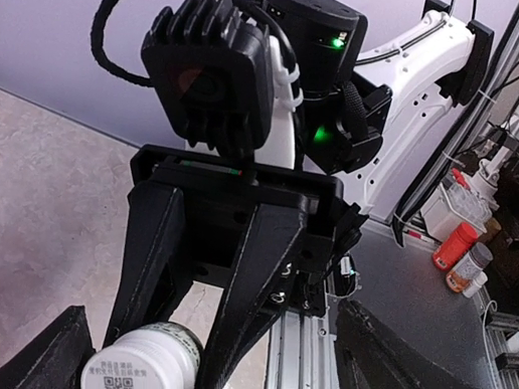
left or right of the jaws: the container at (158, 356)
left

